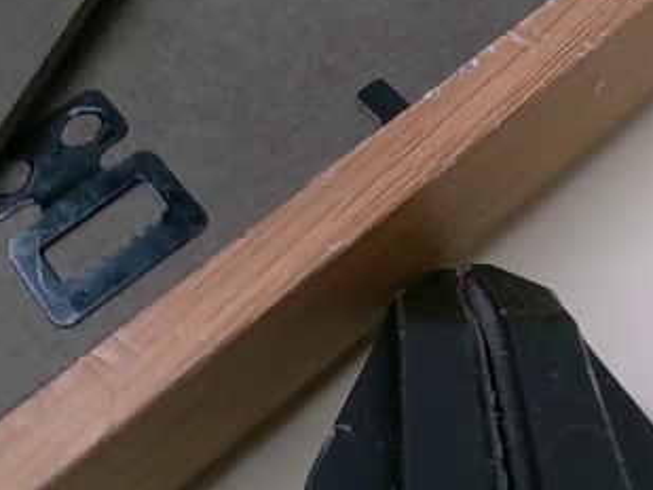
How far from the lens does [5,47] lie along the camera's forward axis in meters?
0.12

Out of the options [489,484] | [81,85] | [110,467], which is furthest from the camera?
[81,85]

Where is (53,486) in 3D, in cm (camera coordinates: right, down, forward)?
(-2.5, 2.3, 8.0)

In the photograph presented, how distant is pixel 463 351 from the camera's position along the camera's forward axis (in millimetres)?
72

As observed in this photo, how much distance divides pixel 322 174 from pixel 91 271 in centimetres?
3.0

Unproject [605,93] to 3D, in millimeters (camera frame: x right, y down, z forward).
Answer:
(34, -18, 99)

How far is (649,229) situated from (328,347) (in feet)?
0.15

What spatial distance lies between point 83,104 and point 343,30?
36 millimetres

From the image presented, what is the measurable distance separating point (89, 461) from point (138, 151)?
0.04m

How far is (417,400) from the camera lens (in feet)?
0.22

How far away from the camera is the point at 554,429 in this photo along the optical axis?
63 millimetres

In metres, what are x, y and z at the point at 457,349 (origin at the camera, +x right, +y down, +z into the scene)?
(0.011, 0.009, 0.072)

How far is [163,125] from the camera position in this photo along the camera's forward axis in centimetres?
10.8

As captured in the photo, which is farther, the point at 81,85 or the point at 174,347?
the point at 81,85

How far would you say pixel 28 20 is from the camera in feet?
0.40

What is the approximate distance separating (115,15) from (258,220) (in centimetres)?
4.5

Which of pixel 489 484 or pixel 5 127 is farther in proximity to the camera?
pixel 5 127

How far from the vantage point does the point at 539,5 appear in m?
0.10

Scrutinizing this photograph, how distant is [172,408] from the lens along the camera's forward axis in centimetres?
8.4

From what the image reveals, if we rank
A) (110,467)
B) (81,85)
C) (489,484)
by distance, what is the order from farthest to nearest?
1. (81,85)
2. (110,467)
3. (489,484)

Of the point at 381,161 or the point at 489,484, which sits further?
the point at 381,161

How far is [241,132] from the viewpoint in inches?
4.10
